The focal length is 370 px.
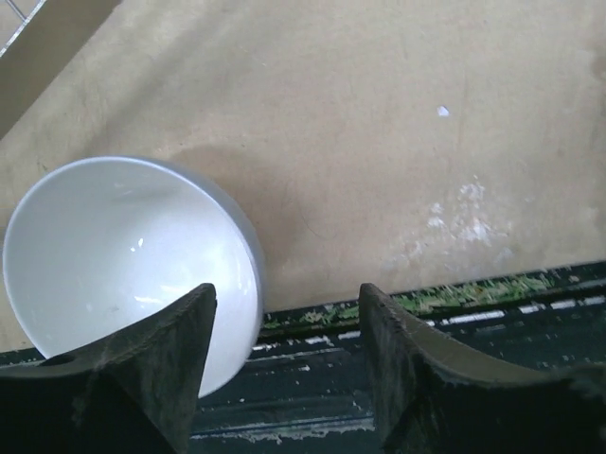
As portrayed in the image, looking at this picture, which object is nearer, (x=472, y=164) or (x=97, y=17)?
(x=97, y=17)

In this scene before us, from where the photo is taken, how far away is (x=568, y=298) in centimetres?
20.9

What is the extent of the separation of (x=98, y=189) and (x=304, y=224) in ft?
0.348

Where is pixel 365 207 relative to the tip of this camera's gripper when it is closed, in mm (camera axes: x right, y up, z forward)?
(40, 38, 58)

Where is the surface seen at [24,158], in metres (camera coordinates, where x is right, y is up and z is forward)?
(-0.169, 0.043, 0.217)

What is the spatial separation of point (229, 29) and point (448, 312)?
0.199 m

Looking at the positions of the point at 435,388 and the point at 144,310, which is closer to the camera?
the point at 435,388

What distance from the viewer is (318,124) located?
19.6cm

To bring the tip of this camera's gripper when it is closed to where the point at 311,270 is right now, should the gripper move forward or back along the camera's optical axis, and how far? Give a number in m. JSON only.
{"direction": "forward", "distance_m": 0.072}

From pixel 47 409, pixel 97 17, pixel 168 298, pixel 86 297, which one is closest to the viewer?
pixel 47 409

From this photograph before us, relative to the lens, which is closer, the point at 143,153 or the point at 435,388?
the point at 435,388

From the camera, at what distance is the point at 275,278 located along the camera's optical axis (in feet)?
0.733

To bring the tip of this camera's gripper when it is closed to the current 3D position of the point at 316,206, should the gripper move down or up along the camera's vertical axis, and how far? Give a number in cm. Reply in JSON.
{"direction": "up", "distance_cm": 3.8}

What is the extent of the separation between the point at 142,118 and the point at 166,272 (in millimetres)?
89

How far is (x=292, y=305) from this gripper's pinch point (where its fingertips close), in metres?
0.082

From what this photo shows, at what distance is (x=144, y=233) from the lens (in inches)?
8.70

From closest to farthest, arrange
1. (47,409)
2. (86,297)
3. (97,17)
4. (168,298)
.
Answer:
(47,409) < (97,17) < (86,297) < (168,298)

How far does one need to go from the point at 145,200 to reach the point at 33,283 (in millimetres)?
69

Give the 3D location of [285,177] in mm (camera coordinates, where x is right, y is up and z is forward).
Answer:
(-12, 29, 206)

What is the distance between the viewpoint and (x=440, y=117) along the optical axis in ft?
0.624

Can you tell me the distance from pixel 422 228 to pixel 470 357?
0.137 metres

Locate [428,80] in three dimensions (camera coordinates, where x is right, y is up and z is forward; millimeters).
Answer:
(61, 76, 186)

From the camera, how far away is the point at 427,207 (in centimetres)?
20.4

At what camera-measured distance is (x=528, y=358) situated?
21.9 centimetres

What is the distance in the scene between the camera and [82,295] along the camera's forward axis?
0.189 m

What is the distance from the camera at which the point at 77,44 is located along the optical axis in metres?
0.152

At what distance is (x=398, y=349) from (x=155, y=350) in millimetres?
60
